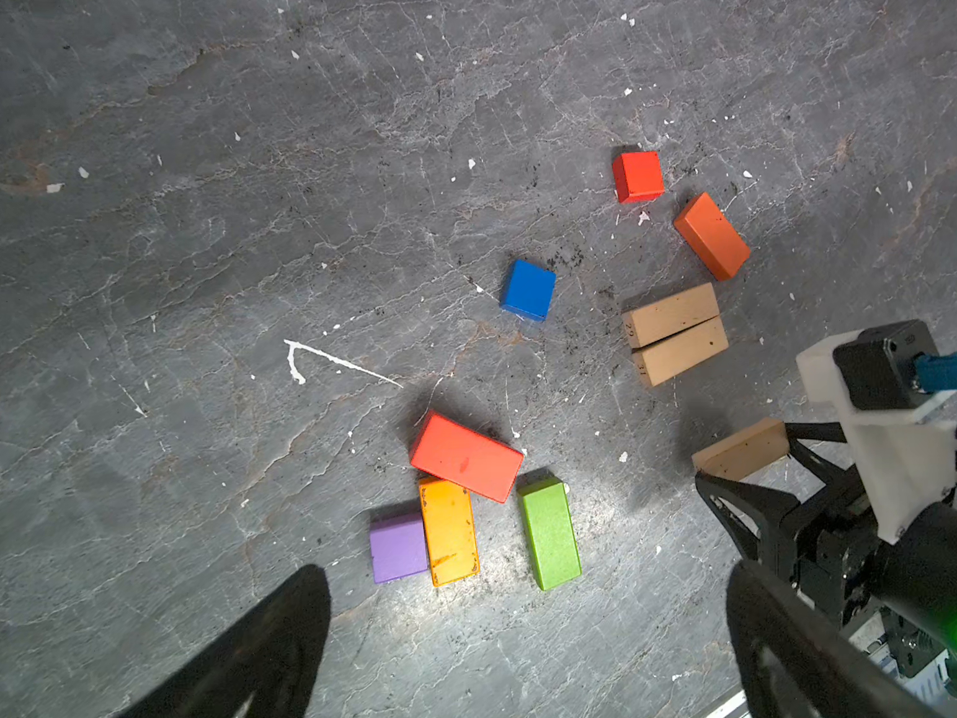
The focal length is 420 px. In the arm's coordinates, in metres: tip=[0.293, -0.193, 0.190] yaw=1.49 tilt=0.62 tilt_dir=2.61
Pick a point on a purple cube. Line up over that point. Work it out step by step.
Purple cube: at (396, 536)
Where the gripper would land: (446, 470)
Gap right in the image: about -0.026 m
Gap up in the image: about -0.036 m
Image right, in the arm's axes = (cos(yaw), sin(yaw)) = (cos(1.49), sin(1.49)) = (0.081, 0.997)
Image up, in the arm's axes = (-sin(yaw), cos(yaw)) = (-0.997, 0.081)
Move = gap right * image right + gap up * image up = -0.026 * (0.081, 0.997) + (-0.036) * (-0.997, 0.081) = (0.034, -0.029) m
Target = tip + move = (0.293, -0.193) + (0.034, -0.029) = (0.327, -0.222) m
Distance to move = sqrt(0.034^2 + (-0.029)^2) = 0.045 m
Lined up already (within 0.02 m)? 0.045 >= 0.02, so no
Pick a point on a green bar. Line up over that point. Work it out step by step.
Green bar: at (545, 500)
Where the gripper would land: (446, 470)
Gap right in the image: about 0.065 m
Gap up in the image: about -0.024 m
Image right, in the arm's axes = (cos(yaw), sin(yaw)) = (cos(1.49), sin(1.49)) = (0.081, 0.997)
Image up, in the arm's axes = (-sin(yaw), cos(yaw)) = (-0.997, 0.081)
Move = gap right * image right + gap up * image up = 0.065 * (0.081, 0.997) + (-0.024) * (-0.997, 0.081) = (0.029, 0.063) m
Target = tip + move = (0.293, -0.193) + (0.029, 0.063) = (0.322, -0.130) m
Distance to move = sqrt(0.029^2 + 0.063^2) = 0.069 m
Lined up already (within 0.02 m)? 0.069 >= 0.02, so no
